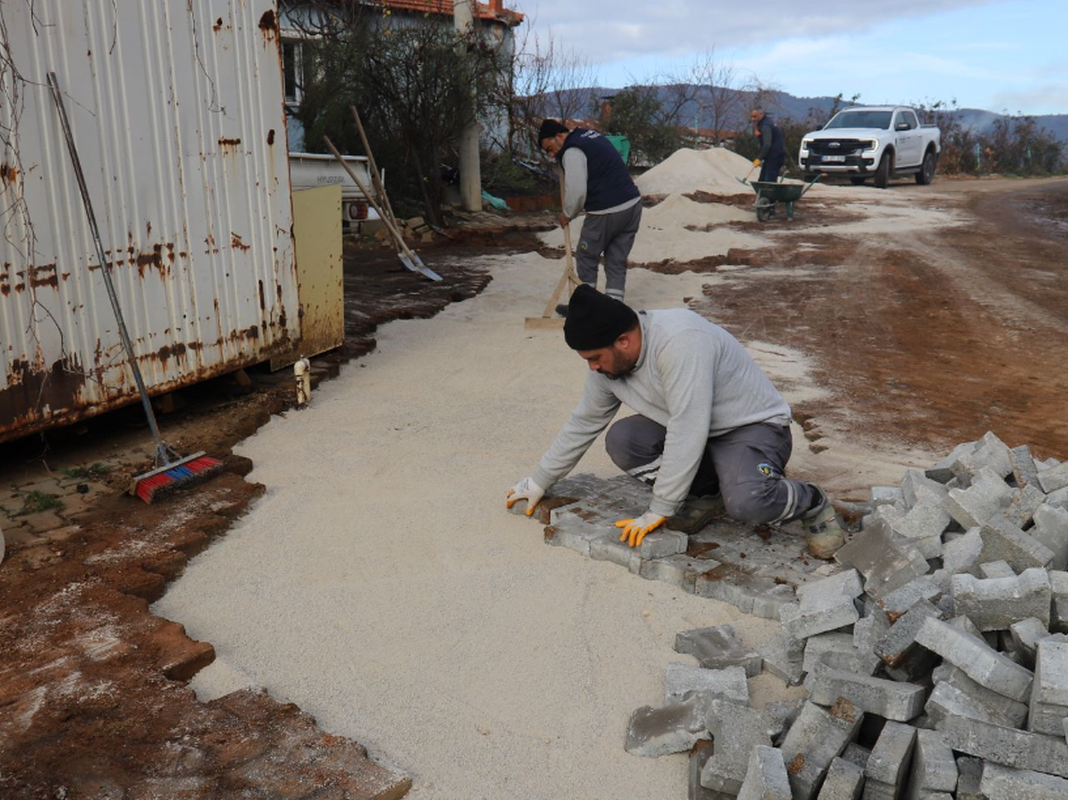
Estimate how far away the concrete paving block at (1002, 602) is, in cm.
311.9
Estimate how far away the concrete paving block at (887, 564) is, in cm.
361.7
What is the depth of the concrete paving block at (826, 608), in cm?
339.3
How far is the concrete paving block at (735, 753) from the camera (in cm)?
292.2
